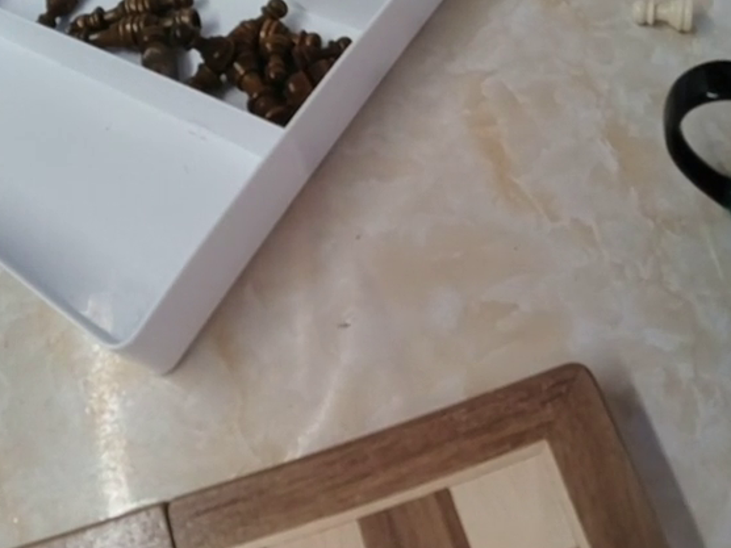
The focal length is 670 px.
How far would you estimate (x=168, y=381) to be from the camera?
0.252 m

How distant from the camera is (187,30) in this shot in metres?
0.310

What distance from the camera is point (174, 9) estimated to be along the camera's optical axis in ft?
1.065

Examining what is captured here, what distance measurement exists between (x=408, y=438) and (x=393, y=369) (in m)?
0.039

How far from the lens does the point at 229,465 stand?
23.5cm

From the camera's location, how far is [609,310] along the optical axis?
0.775ft

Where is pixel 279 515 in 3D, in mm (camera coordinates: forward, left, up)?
(201, 27, -75)

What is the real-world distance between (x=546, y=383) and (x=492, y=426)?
0.072 feet

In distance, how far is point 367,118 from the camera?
0.286m

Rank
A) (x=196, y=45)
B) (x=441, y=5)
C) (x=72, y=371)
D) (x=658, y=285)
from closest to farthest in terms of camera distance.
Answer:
(x=658, y=285) → (x=72, y=371) → (x=196, y=45) → (x=441, y=5)

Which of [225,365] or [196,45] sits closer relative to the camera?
[225,365]

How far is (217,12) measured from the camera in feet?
1.067

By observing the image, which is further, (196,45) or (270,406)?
(196,45)

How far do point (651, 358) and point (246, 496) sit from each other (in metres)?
0.147

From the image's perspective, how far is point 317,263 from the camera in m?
0.262

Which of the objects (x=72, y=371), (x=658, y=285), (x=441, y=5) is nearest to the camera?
(x=658, y=285)

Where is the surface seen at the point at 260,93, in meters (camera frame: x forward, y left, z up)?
(0.279, 0.045, 0.077)

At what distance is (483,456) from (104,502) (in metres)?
0.143

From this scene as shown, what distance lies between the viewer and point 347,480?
0.202 meters

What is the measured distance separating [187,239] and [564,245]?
152 mm

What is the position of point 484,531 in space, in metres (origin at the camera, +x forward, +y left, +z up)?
(0.190, -0.035, -0.077)

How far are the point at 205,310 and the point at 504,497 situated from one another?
0.129 meters

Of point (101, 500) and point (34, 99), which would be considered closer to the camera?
point (101, 500)
